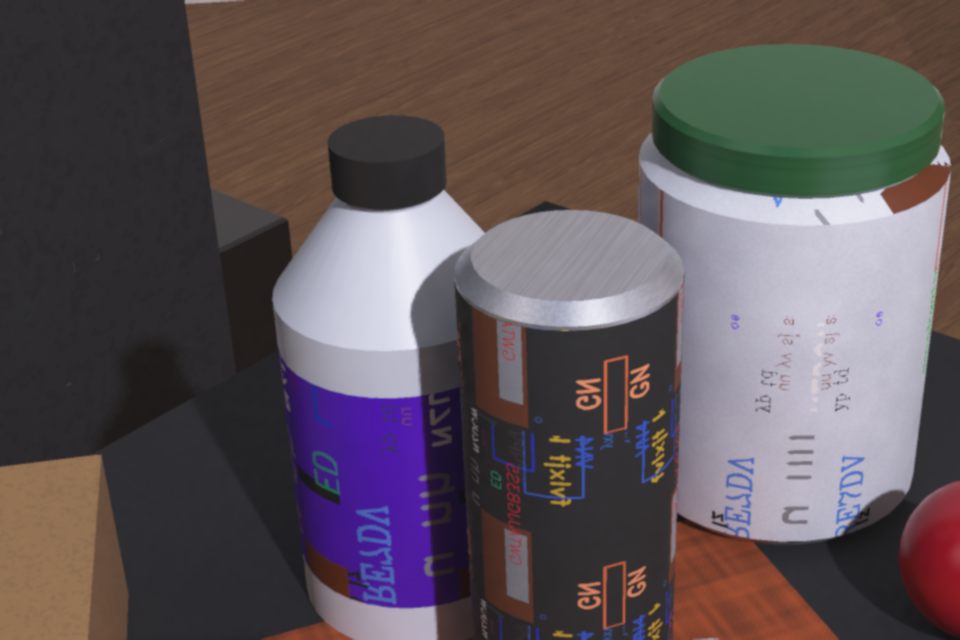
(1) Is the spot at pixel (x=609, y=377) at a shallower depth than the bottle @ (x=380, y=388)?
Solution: yes
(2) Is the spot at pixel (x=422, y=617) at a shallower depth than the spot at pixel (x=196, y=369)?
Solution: yes
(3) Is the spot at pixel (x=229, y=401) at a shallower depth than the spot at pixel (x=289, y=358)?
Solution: no
